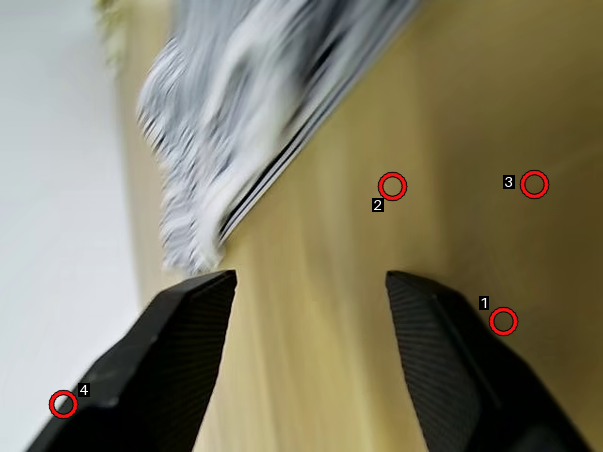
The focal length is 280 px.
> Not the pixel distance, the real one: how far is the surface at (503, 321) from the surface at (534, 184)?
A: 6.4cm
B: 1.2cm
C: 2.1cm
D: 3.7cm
D
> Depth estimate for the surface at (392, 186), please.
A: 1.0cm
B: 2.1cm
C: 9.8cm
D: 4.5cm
C
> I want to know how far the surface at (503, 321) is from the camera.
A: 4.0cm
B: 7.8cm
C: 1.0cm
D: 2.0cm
B
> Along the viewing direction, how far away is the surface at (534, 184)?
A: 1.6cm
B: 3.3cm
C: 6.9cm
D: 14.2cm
C
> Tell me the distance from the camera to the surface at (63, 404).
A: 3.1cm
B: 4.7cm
B
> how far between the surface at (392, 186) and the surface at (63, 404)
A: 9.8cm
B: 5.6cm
A
